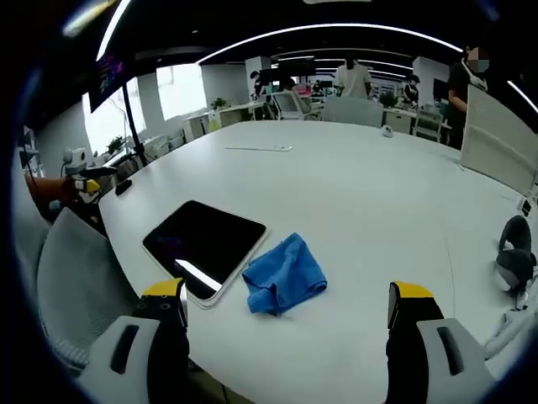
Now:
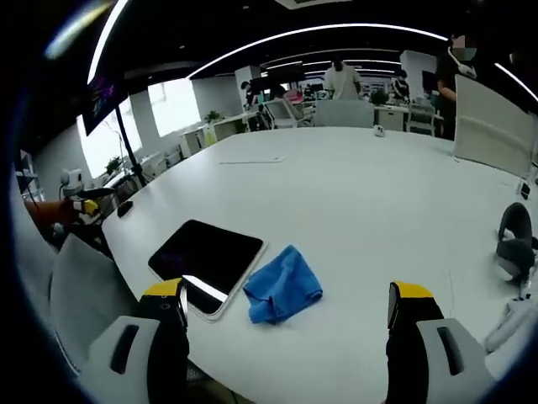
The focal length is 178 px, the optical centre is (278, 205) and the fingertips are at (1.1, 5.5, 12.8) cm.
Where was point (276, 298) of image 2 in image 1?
[280, 286]
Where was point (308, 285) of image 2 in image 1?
[312, 276]
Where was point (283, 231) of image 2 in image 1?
[287, 218]
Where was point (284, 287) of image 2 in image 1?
[288, 275]
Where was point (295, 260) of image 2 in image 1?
[300, 248]
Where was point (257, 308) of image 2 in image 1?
[257, 296]
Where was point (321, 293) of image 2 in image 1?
[325, 284]
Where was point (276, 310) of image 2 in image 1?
[278, 299]
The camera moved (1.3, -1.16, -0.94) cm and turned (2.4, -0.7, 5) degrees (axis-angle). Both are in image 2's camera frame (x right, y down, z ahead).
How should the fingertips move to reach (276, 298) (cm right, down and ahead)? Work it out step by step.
In image 1: (280, 286)
Lens distortion: small
Corrected for the turn = (280, 286) rotated by (-2.4, 0.7, -5) degrees = (290, 295)
Parallax in x = 290 − 276 = 14 px
Pixels from centre = 290 − 278 = 12 px
Depth = (focal length × move right − pixels from centre × move ahead) / parallax = (178 × 1.3 − 12 × (-0.94)) / 14 = (231.4 − (-11.28)) / 14 = 242.68 / 14 = 17.3 cm
Right of the camera ≈ -0.2 cm
Down from the camera ≈ 10.1 cm
From the fingertips = (right, down, depth) − fingertips = (-0.2, 10.1, 17.3) − (1.1, 5.5, 12.8) = (-1.3, 4.6, 4.5) cm
If I closed now, would that point be between the fingertips? no
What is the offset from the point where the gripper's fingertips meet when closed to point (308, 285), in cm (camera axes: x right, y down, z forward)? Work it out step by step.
In image 1: (312, 276)
Lens distortion: small
Corrected for the turn = (312, 276) rotated by (-2.4, 0.7, -5) degrees = (321, 282)
Parallax in x = 321 − 308 = 13 px
Pixels from centre = 321 − 278 = 43 px
Depth = (focal length × move right − pixels from centre × move ahead) / parallax = (178 × 1.3 − 43 × (-0.94)) / 13 = (231.4 − (-40.42)) / 13 = 271.82 / 13 = 20.9 cm
Right of the camera ≈ 3.8 cm
Down from the camera ≈ 10.3 cm
From the fingertips = (right, down, depth) − fingertips = (3.8, 10.3, 20.9) − (1.1, 5.5, 12.8) = (2.7, 4.8, 8.1) cm
If I closed now, would that point be between the fingertips? no
